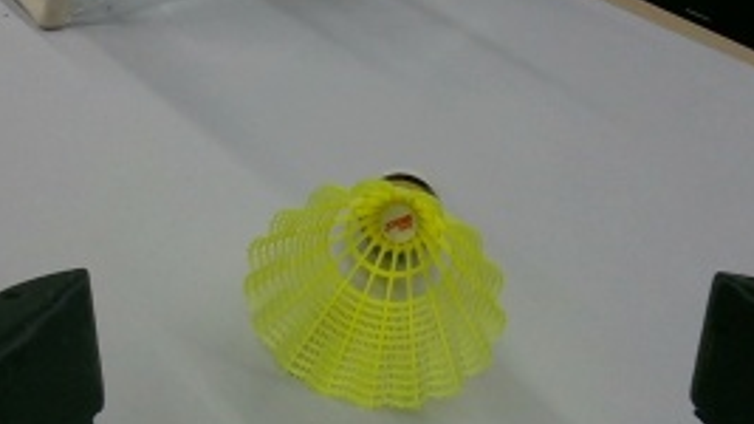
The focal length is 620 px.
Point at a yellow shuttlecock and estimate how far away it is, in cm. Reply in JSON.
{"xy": [377, 281], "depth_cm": 19.4}
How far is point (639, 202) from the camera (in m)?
0.25
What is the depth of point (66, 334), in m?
0.08
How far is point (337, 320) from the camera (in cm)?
18.0
